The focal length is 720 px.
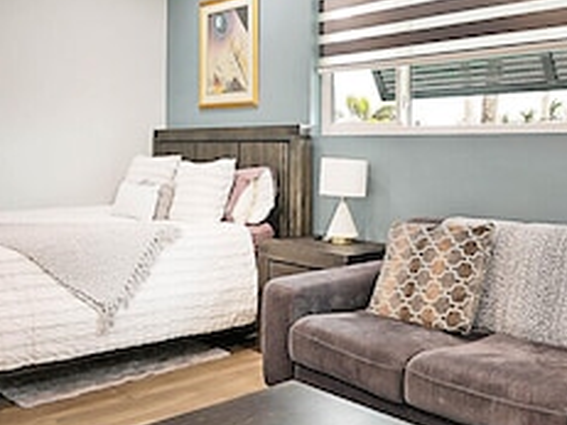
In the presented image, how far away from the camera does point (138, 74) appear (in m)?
5.83

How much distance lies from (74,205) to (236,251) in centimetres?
182

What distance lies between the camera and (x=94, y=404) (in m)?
3.53

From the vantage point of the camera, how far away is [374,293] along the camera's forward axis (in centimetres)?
346

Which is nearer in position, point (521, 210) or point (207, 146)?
point (521, 210)

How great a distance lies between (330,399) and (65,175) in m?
3.78

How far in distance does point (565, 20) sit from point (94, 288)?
8.65 ft

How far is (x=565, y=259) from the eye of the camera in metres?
3.04

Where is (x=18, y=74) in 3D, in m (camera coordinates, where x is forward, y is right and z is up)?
(5.19, -1.91, 1.01)

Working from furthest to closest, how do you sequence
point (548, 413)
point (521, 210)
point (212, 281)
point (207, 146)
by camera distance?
point (207, 146)
point (212, 281)
point (521, 210)
point (548, 413)

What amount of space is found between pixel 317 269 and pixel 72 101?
8.60 feet

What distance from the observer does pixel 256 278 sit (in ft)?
14.6

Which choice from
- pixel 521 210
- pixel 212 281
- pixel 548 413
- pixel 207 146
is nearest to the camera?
pixel 548 413

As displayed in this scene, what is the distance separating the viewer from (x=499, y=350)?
282 centimetres

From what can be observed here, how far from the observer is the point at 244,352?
4.42 metres

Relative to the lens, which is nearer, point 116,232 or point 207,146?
point 116,232

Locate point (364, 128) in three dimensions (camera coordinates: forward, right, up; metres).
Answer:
(4.34, 0.49, 0.52)

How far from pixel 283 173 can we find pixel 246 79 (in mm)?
862

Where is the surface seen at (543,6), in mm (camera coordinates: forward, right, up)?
(3387, 1250, 995)

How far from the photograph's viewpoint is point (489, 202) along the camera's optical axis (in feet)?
12.0

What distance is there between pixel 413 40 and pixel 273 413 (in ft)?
8.32

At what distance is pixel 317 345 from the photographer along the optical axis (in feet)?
10.4

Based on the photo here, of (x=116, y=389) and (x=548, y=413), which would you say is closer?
(x=548, y=413)
